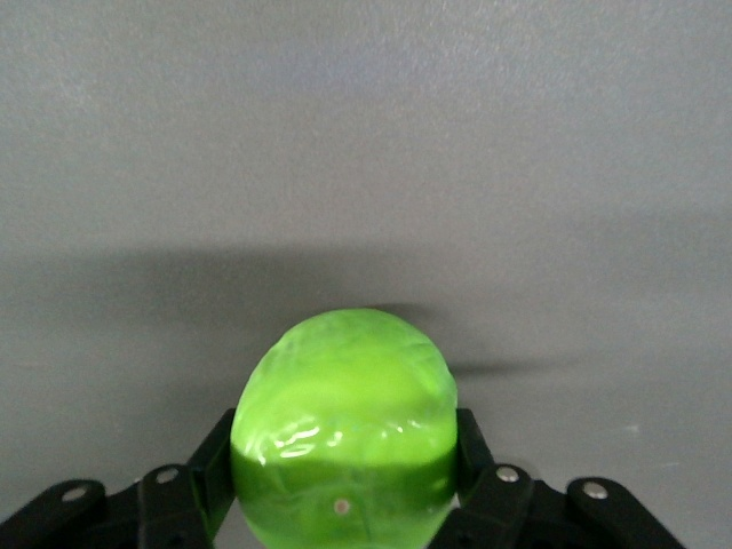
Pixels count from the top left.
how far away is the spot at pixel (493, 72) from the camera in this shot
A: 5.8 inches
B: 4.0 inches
A

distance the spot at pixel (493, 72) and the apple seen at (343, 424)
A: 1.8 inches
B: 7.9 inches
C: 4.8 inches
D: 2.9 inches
C

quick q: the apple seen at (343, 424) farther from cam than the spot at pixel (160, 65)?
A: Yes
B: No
B

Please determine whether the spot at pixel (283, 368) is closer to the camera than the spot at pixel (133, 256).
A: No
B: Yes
B

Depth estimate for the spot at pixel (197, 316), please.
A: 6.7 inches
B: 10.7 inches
A

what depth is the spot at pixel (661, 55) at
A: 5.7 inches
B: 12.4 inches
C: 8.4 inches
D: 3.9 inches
A

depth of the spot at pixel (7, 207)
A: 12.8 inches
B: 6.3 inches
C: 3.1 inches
B

